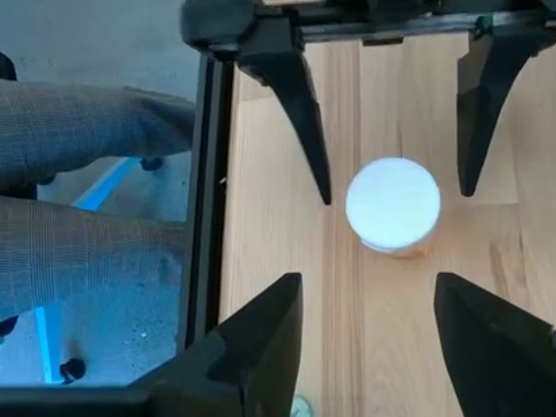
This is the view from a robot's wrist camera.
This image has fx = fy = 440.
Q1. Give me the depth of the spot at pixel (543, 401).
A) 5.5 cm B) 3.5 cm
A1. A

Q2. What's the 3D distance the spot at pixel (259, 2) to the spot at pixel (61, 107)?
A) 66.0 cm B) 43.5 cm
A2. A

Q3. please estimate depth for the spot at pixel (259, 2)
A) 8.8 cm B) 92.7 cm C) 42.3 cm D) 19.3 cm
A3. D

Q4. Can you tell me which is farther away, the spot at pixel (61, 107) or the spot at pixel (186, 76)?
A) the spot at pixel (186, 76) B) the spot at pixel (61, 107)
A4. A

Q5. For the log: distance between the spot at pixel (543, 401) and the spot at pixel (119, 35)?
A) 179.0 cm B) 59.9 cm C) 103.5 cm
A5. A

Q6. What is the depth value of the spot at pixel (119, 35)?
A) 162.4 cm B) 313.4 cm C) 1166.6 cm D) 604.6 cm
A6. A

